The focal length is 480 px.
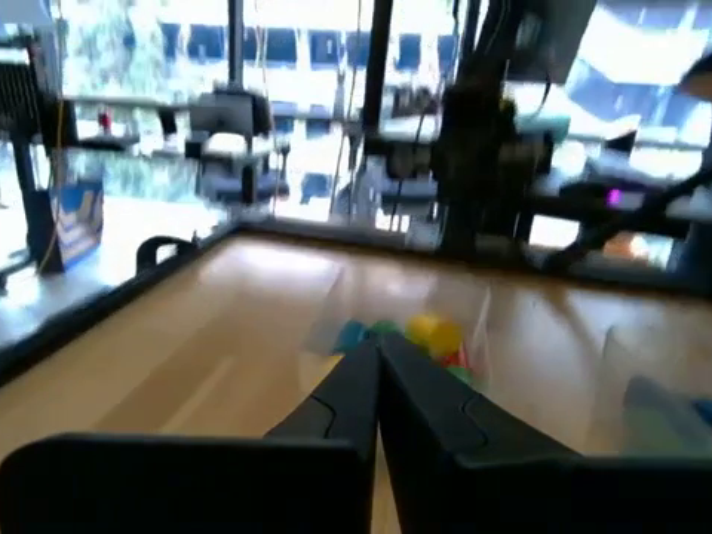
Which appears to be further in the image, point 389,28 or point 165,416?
point 389,28

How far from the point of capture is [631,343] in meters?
0.534

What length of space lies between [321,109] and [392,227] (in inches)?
92.81

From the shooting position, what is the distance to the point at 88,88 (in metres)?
3.095

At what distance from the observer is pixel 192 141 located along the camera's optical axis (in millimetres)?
2176

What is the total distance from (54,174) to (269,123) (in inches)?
50.08

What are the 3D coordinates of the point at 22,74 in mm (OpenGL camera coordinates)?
(-1450, 839, -1962)

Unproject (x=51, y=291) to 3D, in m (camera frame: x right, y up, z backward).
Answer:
(-1.650, -0.132, -2.451)

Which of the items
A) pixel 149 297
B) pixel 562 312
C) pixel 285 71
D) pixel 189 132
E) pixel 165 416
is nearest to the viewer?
pixel 165 416

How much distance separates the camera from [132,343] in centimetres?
44.3

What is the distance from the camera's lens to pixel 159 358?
424 mm

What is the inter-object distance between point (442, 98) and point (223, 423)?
0.444m

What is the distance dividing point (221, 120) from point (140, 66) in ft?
3.994

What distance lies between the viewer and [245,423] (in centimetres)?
35.6

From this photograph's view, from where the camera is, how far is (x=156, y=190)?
3324mm

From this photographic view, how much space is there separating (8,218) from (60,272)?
3.683ft

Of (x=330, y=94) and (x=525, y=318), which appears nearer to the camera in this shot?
(x=525, y=318)

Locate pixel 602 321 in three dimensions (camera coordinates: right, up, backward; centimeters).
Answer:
(28.7, -6.3, -58.4)

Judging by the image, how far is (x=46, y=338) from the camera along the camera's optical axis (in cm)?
41.2

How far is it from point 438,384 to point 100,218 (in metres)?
3.399

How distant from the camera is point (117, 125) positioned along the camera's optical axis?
2.404 metres

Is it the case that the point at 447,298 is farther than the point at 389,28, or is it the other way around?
the point at 389,28

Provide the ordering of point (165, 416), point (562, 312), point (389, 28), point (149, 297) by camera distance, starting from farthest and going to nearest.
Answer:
point (389, 28)
point (562, 312)
point (149, 297)
point (165, 416)
